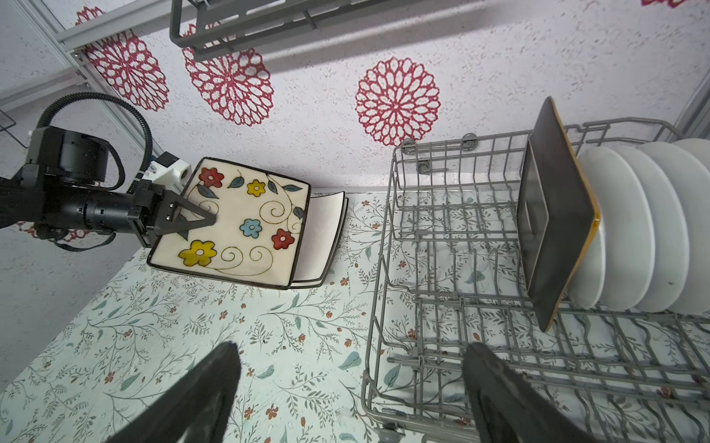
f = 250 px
Which has more distance from the camera: point (x=102, y=267) or point (x=307, y=280)?
The farther one is point (x=102, y=267).

What's the depth to point (x=151, y=125)?
Estimated at 71.5 centimeters.

Q: distance between point (x=151, y=125) and point (x=544, y=19)?
My estimate is 92.9 centimeters.

From this vantage point, how far off is point (x=372, y=125)?
It's roughly 54.7 centimeters from the lens.

Between point (x=544, y=19) and point (x=171, y=277), which is nearer the lens?
Going with point (x=544, y=19).

distance camera point (x=108, y=39)
About 56.7 centimeters.

How far off is point (x=372, y=125) from point (x=307, y=280)?
Just about 33.6 centimeters.

